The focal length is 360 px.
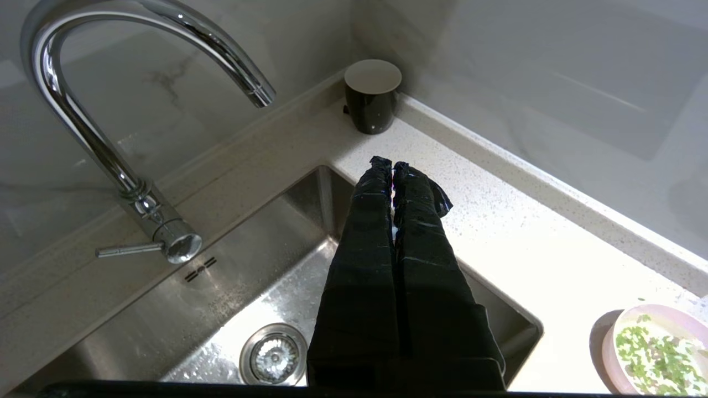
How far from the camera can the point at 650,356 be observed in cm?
38.8

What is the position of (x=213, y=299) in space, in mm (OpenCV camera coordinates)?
(-223, 150, 577)

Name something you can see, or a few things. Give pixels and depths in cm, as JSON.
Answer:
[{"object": "small pale pink bowl", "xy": [652, 354], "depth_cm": 39.0}, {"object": "stainless steel sink", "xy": [232, 287], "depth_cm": 59.3}]

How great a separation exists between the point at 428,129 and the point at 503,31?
0.635 ft

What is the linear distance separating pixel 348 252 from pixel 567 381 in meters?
0.43

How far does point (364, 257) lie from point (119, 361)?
0.56 metres

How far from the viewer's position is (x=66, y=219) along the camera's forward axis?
0.44m

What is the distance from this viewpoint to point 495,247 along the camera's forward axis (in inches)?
19.36

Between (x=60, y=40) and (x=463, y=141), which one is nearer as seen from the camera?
(x=60, y=40)

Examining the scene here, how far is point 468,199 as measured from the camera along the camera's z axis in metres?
0.54

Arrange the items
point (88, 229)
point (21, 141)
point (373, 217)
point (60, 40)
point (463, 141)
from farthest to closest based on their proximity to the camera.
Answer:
point (463, 141) > point (88, 229) > point (21, 141) > point (60, 40) > point (373, 217)

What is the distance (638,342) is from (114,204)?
2.161 ft

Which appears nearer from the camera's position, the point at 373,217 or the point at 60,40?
the point at 373,217

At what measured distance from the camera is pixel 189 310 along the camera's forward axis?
544 mm

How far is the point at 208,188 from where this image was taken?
1.821 ft

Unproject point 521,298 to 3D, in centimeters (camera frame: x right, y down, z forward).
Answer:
(21.1, 11.7, 45.0)

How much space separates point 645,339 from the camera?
1.302 ft

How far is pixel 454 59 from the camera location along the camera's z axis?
511 mm
